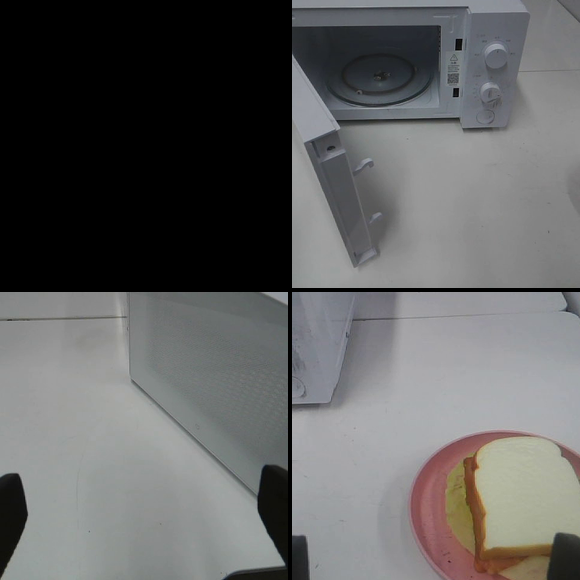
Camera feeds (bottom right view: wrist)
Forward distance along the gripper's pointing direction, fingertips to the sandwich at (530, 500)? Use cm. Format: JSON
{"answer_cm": 22.7}
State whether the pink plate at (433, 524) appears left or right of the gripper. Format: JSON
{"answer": "right"}
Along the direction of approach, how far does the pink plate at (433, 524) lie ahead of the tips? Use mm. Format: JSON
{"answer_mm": 253}
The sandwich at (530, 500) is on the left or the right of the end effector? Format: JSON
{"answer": "right"}
